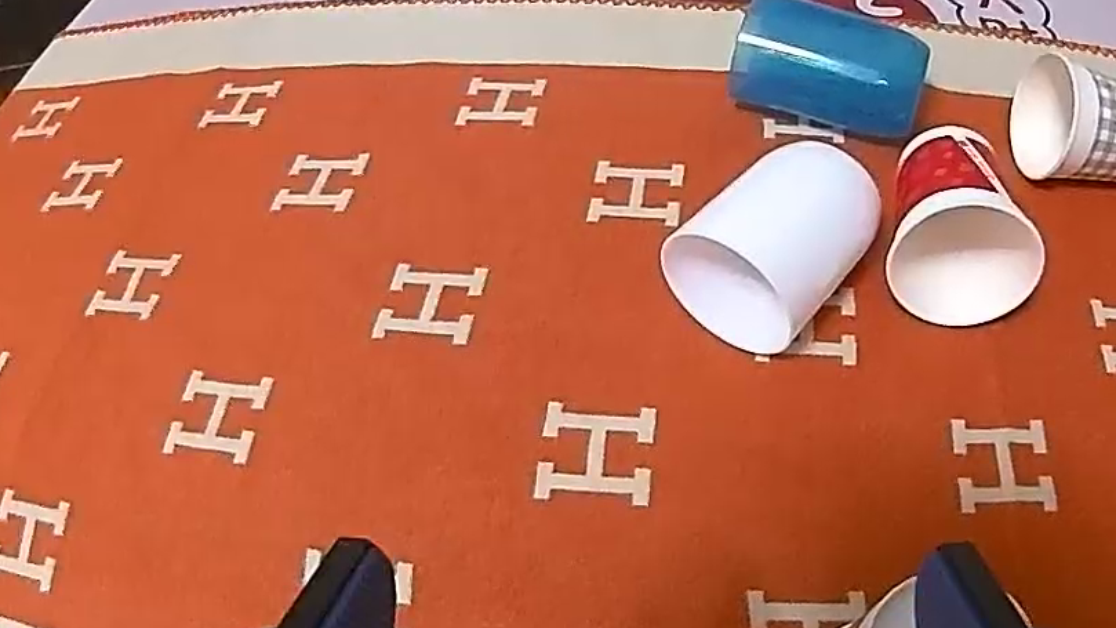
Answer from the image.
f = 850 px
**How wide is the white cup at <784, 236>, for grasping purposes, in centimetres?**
6.6 cm

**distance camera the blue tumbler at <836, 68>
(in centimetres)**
44.1 cm

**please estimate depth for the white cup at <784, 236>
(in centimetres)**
35.6 cm

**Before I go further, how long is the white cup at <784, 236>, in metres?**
0.106 m

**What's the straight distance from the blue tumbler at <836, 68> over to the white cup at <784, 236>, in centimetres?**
13.9 cm

